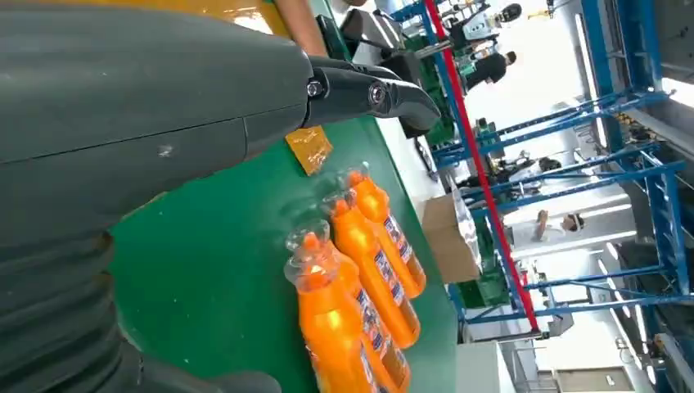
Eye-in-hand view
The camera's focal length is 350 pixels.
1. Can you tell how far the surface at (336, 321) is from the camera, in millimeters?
Roughly 361 mm.
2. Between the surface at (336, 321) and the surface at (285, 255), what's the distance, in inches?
Straight line: 4.7 in.
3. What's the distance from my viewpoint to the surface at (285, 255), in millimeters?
442 mm.
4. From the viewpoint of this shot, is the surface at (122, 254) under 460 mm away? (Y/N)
Y
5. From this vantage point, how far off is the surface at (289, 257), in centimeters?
Estimated at 44.6 cm.
